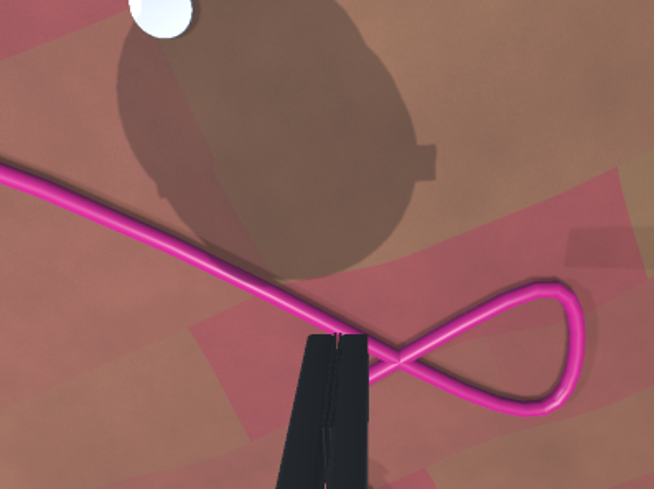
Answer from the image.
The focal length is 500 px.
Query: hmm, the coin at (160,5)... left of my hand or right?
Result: left
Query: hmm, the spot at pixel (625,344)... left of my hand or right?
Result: right
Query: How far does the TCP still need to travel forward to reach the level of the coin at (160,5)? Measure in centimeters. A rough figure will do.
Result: 6 centimeters
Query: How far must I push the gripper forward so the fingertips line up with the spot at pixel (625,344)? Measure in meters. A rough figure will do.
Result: 0.08 meters
